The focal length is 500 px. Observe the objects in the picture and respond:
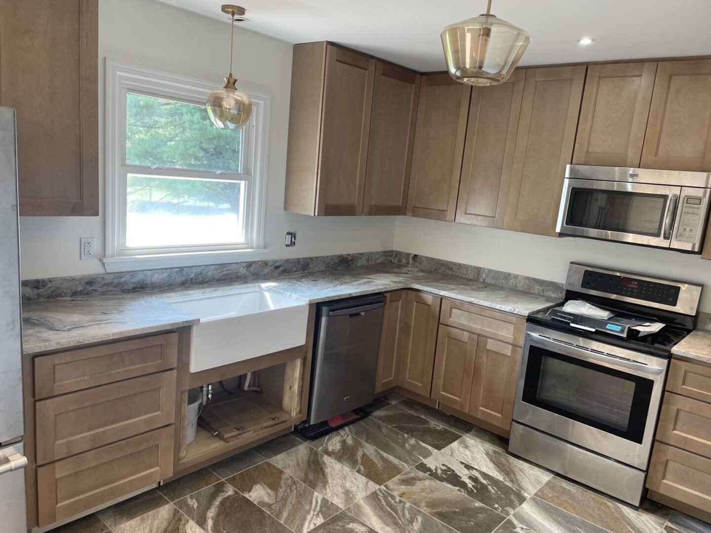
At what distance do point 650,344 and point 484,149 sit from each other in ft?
5.30

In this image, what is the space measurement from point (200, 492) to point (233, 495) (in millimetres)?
162

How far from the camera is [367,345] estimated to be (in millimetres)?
3275

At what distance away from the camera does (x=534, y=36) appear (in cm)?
258

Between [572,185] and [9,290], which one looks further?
[572,185]

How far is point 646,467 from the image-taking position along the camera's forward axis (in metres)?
2.61

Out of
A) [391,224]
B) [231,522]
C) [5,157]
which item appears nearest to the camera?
[5,157]

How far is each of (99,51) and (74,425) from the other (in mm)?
1697

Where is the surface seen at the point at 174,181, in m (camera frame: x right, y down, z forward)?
(-1.02, -0.48, 2.83)

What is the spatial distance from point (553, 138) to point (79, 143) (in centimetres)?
261

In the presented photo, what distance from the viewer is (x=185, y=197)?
291 centimetres

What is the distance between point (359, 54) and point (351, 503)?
2.65 meters

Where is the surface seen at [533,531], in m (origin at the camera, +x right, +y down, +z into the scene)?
(0.85, 1.27, 2.40)

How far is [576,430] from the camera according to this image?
280 cm

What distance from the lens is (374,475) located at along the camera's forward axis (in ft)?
9.00

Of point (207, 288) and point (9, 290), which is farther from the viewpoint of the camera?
point (207, 288)

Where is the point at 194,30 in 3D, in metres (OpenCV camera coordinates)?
(-0.87, -1.27, 2.71)

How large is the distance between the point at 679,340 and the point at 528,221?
108 centimetres

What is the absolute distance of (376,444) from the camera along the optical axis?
306cm

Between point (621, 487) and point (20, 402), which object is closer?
point (20, 402)

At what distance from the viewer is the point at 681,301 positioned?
2.90m

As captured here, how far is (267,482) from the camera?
2588 millimetres

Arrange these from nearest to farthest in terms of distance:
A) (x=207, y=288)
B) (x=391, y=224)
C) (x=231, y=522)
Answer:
(x=231, y=522) < (x=207, y=288) < (x=391, y=224)
